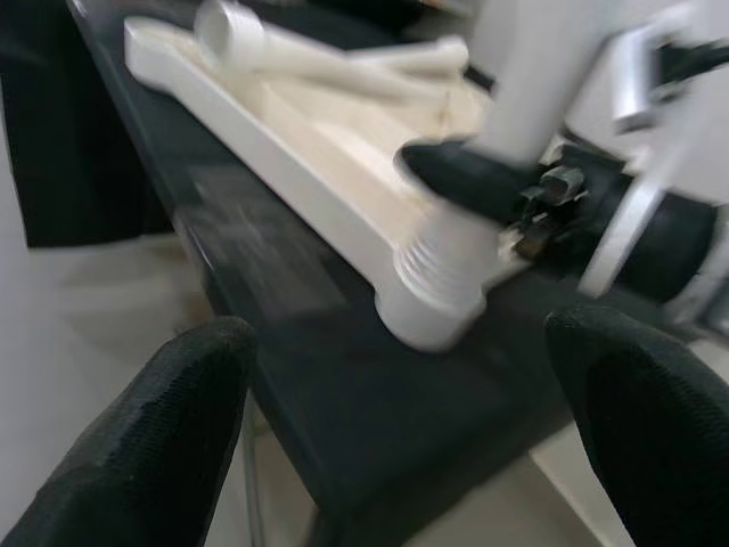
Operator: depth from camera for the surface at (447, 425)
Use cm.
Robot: approx. 24.0 cm
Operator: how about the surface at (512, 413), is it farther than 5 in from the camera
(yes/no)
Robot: yes
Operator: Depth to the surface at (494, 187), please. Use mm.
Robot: approx. 214 mm
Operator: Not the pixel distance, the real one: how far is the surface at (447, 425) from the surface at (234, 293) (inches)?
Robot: approx. 5.3 in
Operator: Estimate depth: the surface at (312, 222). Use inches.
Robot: approx. 12.7 in
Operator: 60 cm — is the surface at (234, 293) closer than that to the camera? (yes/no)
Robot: yes
